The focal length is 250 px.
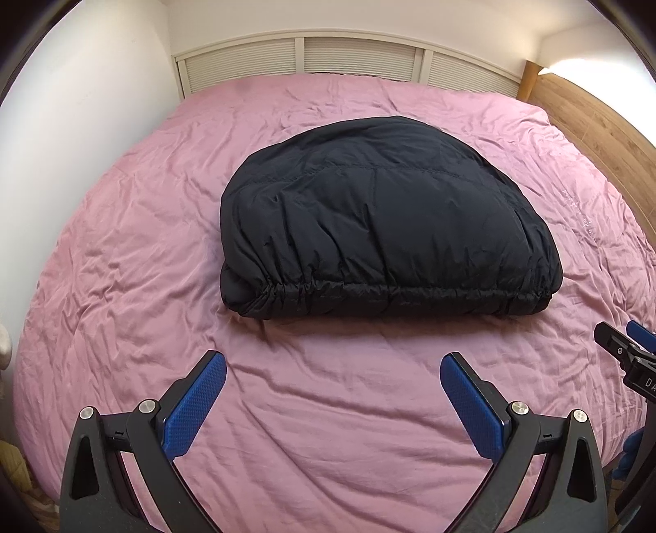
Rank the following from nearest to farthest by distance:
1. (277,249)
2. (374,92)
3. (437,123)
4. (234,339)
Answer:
(277,249), (234,339), (437,123), (374,92)

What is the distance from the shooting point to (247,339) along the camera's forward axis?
1.014 ft

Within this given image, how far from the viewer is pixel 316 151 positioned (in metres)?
0.365

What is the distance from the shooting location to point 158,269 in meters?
0.344

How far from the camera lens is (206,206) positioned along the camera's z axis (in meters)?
0.423

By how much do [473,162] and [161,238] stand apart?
0.594 m

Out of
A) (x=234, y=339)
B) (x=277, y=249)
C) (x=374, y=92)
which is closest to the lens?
(x=277, y=249)

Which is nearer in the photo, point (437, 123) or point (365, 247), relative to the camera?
point (365, 247)

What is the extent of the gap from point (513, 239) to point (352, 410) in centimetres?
29.9

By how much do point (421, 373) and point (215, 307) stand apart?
0.294 meters

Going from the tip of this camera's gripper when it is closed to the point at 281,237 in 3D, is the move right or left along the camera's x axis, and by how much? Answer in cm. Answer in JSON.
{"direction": "left", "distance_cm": 5.4}

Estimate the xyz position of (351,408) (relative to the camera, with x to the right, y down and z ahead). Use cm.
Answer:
(2.2, 14.9, 26.5)

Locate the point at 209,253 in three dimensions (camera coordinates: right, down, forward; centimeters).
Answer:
(-19.6, -4.2, 36.9)

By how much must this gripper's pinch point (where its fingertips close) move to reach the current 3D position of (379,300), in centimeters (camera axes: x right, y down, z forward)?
(5.3, -1.1, 14.8)

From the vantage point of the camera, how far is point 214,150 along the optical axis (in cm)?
53.5

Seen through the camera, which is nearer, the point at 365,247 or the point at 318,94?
the point at 365,247

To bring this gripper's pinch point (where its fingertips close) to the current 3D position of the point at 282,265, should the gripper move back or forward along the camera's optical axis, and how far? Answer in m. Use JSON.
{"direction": "forward", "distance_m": 0.130}

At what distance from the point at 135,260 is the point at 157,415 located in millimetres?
417

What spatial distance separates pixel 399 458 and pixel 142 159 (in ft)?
2.929

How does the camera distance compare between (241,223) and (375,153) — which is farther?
(375,153)

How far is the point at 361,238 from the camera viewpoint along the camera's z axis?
0.269 metres

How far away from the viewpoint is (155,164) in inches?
19.75

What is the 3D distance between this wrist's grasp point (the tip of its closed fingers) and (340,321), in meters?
0.195

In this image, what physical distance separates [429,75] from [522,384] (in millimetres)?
1620

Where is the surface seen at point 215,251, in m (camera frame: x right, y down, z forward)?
(-0.186, -0.044, 0.371)

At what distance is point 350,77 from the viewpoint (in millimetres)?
921

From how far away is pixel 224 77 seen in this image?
41.78 inches
